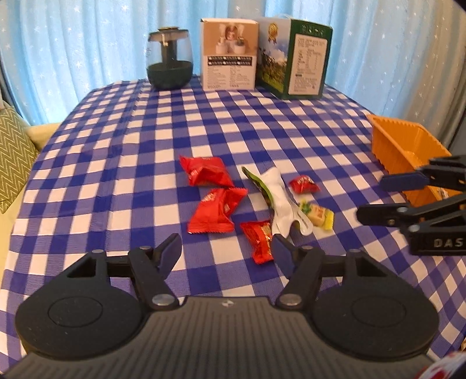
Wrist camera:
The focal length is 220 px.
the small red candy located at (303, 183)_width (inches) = 1.2
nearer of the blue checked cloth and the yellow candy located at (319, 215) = yellow candy
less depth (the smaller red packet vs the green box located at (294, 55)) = smaller red packet
